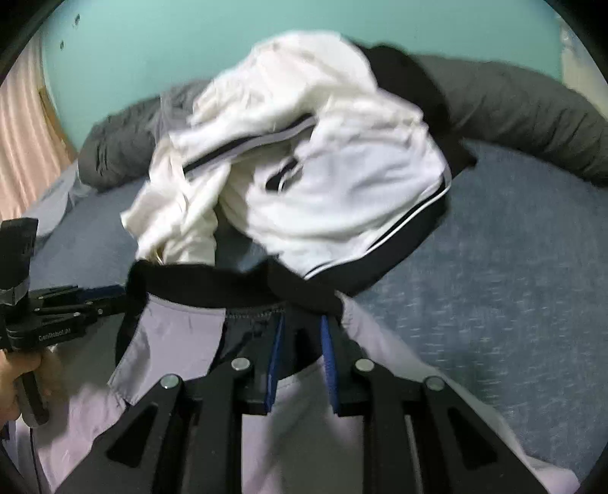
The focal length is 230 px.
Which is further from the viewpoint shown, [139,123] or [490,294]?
[139,123]

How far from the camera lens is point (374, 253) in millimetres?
193

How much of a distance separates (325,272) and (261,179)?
0.393ft

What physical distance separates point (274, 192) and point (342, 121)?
0.101m

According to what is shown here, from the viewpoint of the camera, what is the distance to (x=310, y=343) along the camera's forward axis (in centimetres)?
14.1

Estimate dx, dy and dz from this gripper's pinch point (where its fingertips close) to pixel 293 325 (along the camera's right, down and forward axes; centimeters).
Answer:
(-0.8, 0.5, 1.7)

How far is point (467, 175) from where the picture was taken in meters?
0.253

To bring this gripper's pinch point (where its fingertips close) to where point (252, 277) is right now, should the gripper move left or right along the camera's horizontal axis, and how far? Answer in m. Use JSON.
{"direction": "left", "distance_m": 0.037}

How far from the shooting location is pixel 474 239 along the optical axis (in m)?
0.186

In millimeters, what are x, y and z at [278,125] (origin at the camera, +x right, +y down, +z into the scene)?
(-26, -137, 207)

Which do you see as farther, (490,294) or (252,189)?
(252,189)

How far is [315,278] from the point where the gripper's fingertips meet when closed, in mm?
57

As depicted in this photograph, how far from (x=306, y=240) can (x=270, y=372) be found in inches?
5.63

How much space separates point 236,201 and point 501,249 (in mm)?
279

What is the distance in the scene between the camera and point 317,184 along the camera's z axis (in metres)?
0.213

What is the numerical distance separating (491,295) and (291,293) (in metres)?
0.164

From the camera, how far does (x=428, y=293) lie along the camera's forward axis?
0.164 metres

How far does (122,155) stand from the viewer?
450mm

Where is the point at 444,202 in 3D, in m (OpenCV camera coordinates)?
(0.160, -0.067, 0.227)

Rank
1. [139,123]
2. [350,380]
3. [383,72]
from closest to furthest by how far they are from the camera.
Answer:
[350,380], [383,72], [139,123]

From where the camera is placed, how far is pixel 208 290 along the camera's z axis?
0.170 meters

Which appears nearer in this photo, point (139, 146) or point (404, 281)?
point (404, 281)

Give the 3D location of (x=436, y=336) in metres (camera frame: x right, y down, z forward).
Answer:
(0.094, 0.054, 0.141)

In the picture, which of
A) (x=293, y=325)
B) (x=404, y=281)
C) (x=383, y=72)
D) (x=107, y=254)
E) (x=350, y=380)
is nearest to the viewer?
(x=350, y=380)

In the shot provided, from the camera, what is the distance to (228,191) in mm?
227

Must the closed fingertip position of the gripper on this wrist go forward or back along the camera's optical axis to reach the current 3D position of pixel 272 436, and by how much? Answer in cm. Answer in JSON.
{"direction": "back", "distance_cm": 2.2}

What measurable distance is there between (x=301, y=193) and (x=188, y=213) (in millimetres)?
108
